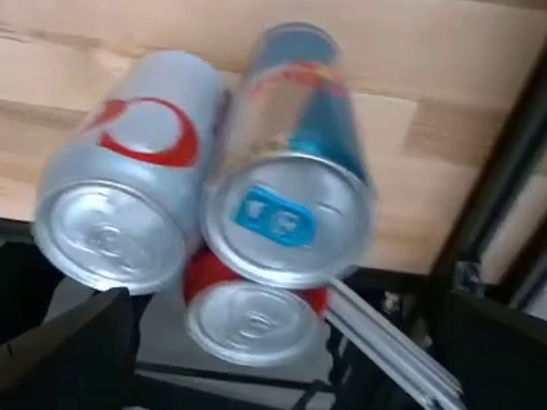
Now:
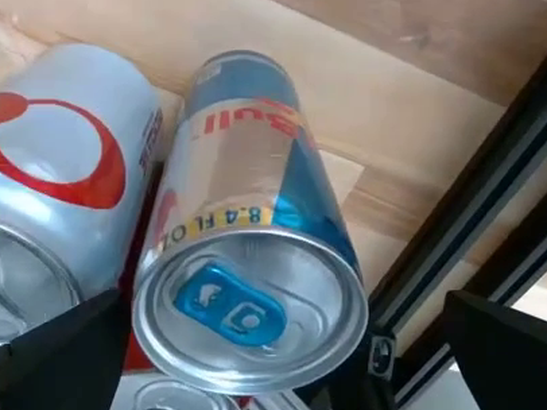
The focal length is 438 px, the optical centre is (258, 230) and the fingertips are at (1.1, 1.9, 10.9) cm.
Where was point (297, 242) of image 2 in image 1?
[310, 161]
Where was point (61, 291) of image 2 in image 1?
[168, 228]
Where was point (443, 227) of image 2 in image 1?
[511, 144]
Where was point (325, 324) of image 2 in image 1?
[346, 223]
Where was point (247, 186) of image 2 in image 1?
[275, 127]
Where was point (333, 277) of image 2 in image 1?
[345, 184]
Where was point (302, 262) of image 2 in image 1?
[319, 177]
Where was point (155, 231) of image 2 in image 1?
[219, 175]
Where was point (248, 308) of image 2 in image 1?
[286, 216]
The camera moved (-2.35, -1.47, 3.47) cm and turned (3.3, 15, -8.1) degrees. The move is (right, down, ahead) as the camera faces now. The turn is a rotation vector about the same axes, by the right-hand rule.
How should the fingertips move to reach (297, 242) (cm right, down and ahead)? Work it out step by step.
In image 1: (310, 161)
Lens distortion: small
Without the rotation = (310, 161) rotated by (-3.3, -15, 8.1) degrees = (202, 186)
Shift in x = 202 − 297 = -95 px
Pixels from centre = 202 − 258 = -56 px
Depth = (focal length × move right − pixels from centre × move ahead) ÷ shift = (438 × (-2.35) − (-56) × 3.47) ÷ (-95) = (-1029.3 − (-194.32)) ÷ (-95) = -834.98 ÷ (-95) = 8.8 cm
Right of the camera = (x − centre x) × depth ÷ focal length = (297 − 258) × 8.8 ÷ 438 = 0.8 cm
Down from the camera = (y − centre y) × depth ÷ focal length = (242 − 230) × 8.8 ÷ 438 = 0.2 cm
From the fingertips = (right, down, depth) − fingertips = (0.8, 0.2, 8.8) − (1.1, 1.9, 10.9) = (-0.3, -1.7, -2.1) cm
Between the fingers? no
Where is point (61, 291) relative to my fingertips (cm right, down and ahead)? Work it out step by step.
In image 1: (168, 228)
Lens distortion: small
Without the rotation = (168, 228) rotated by (-3.3, -15, 8.1) degrees = (38, 232)
Shift in y = 232 − 291 = -59 px
Pixels from centre = 232 − 230 = 2 px
Depth = (focal length × move down − pixels from centre × move ahead) ÷ shift = (438 × (-1.47) − 2 × 3.47) ÷ (-59) = (-643.86 − 6.94) ÷ (-59) = -650.8 ÷ (-59) = 11.0 cm
Right of the camera = (x − centre x) × depth ÷ focal length = (61 − 258) × 11.0 ÷ 438 = -4.9 cm
Down from the camera = (y − centre y) × depth ÷ focal length = (291 − 230) × 11.0 ÷ 438 = 1.5 cm
From the fingertips = (right, down, depth) − fingertips = (-4.9, 1.5, 11.0) − (1.1, 1.9, 10.9) = (-6.0, -0.4, 0.1) cm
Between the fingers? no
